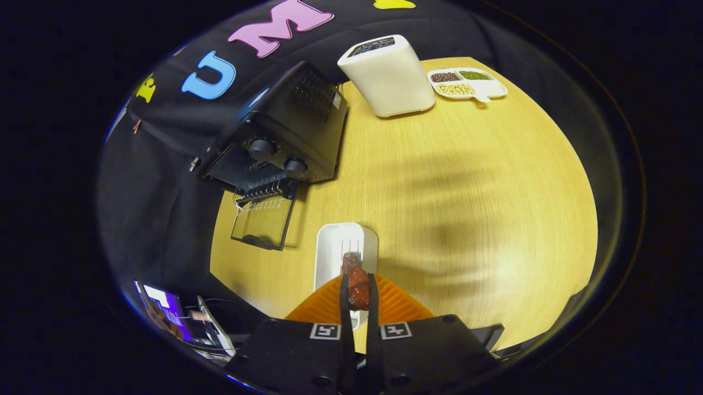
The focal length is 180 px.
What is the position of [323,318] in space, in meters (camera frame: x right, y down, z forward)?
(-0.018, 0.068, 0.075)

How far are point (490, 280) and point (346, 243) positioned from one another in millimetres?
200

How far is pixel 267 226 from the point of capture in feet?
1.268

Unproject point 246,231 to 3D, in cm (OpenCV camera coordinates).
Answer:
(-31.5, 8.8, 43.6)

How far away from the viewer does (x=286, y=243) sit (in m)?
0.339

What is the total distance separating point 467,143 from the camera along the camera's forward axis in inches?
8.52

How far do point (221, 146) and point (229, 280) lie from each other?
0.517m

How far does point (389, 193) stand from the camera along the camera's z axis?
0.259 meters

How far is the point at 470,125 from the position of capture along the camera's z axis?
0.220 m

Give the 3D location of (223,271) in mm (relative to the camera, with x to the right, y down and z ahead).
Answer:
(-502, 290, 491)

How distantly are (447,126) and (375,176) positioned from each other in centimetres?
15.9

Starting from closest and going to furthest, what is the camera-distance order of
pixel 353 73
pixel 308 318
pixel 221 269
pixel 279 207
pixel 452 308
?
pixel 308 318 < pixel 452 308 < pixel 353 73 < pixel 279 207 < pixel 221 269

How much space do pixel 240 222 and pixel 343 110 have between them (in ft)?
1.537

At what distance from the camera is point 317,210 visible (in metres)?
0.322

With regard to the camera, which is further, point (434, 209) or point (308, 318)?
point (434, 209)

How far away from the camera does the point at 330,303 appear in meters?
0.092

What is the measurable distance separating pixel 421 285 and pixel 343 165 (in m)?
0.262

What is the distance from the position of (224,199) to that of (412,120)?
32.18 inches

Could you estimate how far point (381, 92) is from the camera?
0.748 feet

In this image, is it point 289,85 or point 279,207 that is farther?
point 279,207

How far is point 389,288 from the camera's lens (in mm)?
111

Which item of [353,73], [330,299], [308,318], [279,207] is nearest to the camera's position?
[308,318]

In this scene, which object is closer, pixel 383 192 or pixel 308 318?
pixel 308 318
